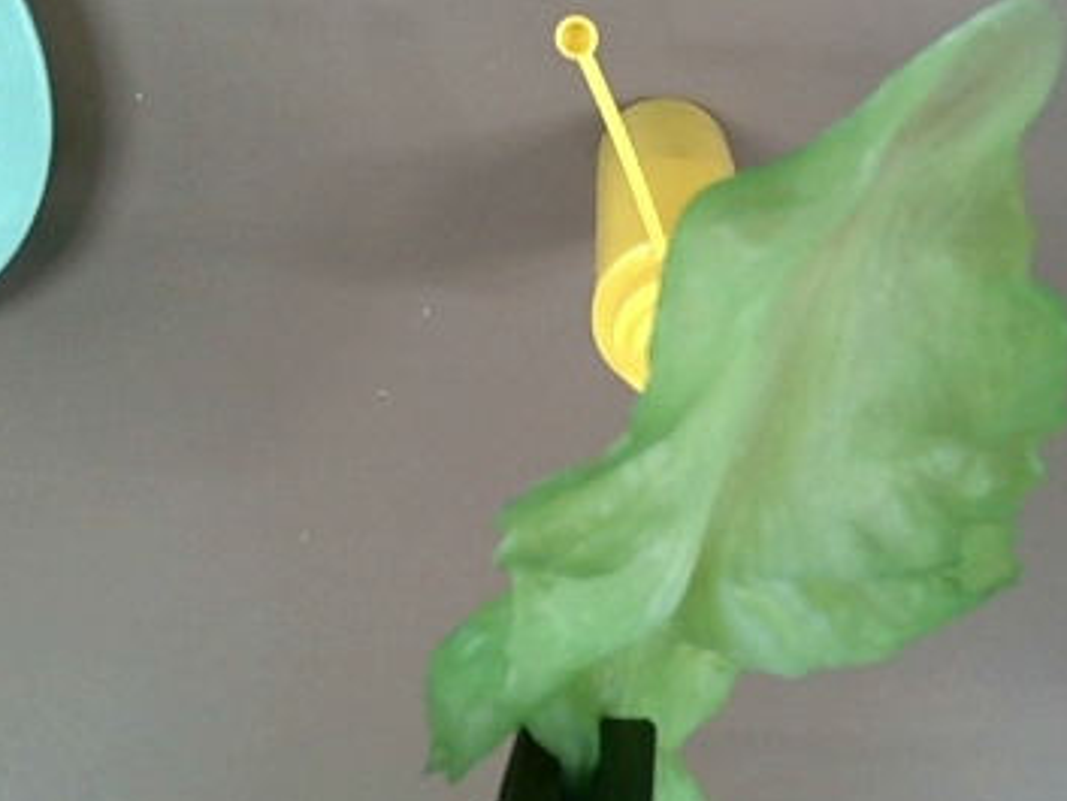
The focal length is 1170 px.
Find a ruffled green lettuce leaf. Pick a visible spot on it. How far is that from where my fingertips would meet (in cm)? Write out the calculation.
Where the fingertips would meet: at (592, 791), depth ~ 16.4 cm
Ruffled green lettuce leaf: at (814, 421), depth ~ 13.3 cm
Forward = object depth - fingertip depth = 13.3 - 16.4 = -3.1 cm
Right of the fingertips ~ 2.7 cm
Down from the fingertips ~ -5.3 cm
Total distance = sqrt(forward**2 + right**2 + down**2) = sqrt((-3.1)**2 + 2.7**2 + (-5.3)**2) = 6.7 cm
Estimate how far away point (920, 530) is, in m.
0.14
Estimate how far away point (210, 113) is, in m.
0.41
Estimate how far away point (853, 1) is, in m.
0.40
